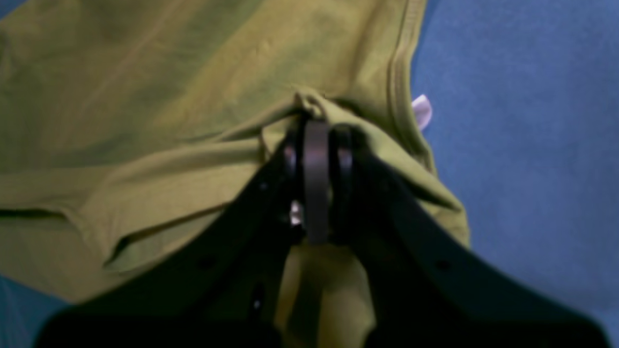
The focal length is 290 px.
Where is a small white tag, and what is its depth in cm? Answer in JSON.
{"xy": [421, 105], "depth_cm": 14.0}
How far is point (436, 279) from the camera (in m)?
0.053
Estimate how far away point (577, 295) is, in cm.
11.7
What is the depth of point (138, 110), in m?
0.165
